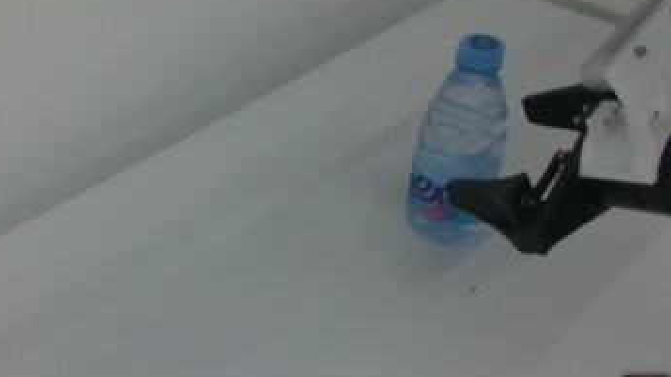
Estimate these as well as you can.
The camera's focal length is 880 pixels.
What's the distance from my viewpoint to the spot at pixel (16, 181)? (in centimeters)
Looks like 74.3 centimeters.

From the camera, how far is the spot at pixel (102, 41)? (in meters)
It's 0.743 meters away.

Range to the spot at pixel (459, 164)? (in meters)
Around 0.664 meters.

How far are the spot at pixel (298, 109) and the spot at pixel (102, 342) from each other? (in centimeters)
Approximately 31.7 centimeters.

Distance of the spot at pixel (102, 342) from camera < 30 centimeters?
no

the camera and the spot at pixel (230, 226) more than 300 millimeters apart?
yes

